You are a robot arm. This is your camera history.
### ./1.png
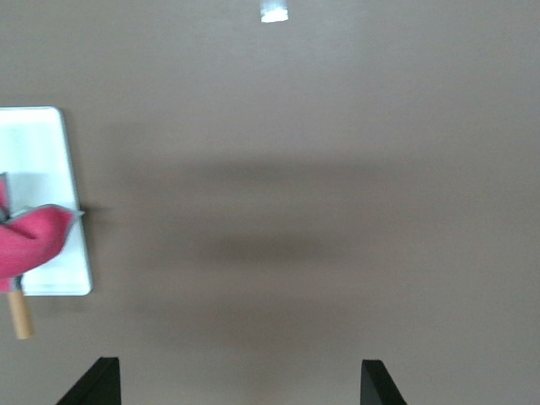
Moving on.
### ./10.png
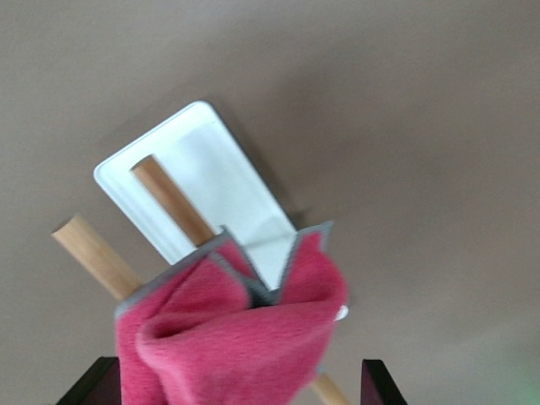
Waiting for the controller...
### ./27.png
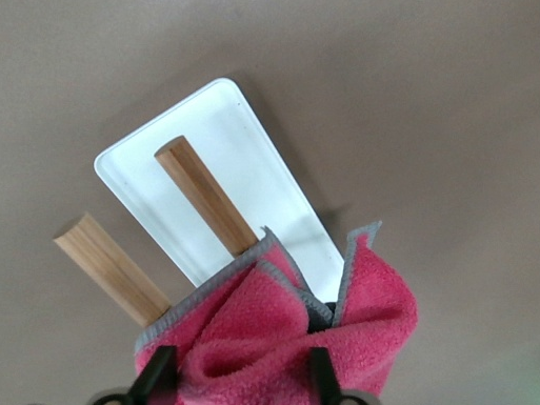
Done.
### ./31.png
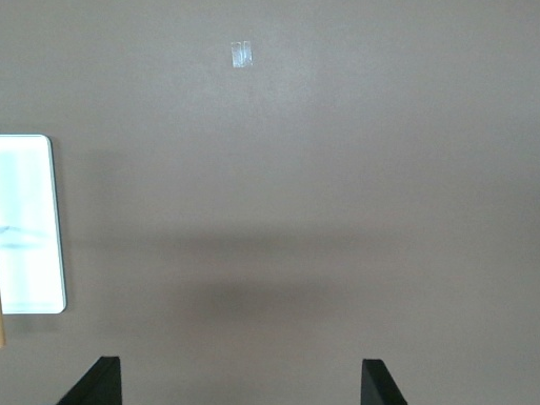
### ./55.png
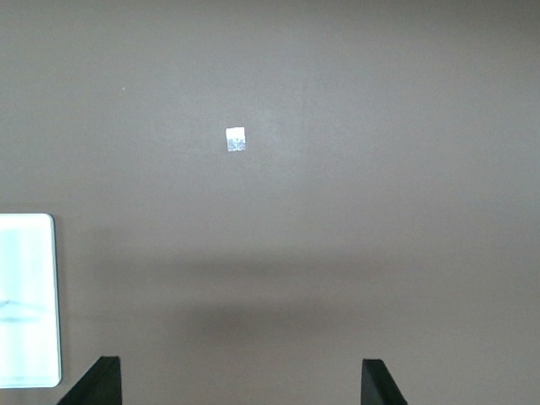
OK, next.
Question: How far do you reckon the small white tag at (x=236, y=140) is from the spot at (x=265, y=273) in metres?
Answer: 0.188 m.

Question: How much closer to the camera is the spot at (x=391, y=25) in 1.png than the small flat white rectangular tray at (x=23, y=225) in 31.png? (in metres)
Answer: 0.092 m.

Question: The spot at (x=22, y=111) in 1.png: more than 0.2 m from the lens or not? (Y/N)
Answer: Y.

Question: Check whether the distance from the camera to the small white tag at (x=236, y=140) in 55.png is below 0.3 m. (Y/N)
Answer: N.

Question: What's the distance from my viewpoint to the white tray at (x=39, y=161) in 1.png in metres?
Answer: 0.486 m.

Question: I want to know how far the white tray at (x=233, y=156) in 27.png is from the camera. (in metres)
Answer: 0.270 m.

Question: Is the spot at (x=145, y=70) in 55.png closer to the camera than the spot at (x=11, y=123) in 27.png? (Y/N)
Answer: N.

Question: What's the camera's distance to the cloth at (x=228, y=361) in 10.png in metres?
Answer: 0.193 m.

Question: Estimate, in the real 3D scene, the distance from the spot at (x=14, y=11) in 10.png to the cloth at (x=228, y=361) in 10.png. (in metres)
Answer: 0.261 m.

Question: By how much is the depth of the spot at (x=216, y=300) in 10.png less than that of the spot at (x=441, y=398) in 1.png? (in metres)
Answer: 0.368 m.

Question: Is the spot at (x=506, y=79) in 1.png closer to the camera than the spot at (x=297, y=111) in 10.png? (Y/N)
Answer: N.

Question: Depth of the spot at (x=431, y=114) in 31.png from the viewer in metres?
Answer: 0.533 m.

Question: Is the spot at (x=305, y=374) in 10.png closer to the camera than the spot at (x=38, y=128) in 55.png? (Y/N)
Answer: Y.

